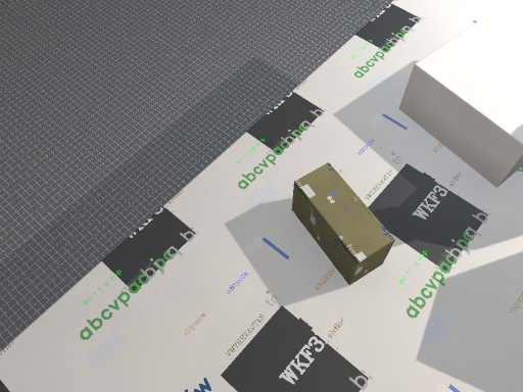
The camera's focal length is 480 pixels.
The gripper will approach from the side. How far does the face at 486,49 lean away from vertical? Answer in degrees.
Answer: 90
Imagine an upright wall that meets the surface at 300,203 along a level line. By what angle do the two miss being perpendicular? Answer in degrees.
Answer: 90
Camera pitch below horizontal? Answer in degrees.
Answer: 59
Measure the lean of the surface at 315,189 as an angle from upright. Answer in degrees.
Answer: 90
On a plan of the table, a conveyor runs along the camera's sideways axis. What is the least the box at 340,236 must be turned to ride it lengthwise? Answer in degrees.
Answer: 58
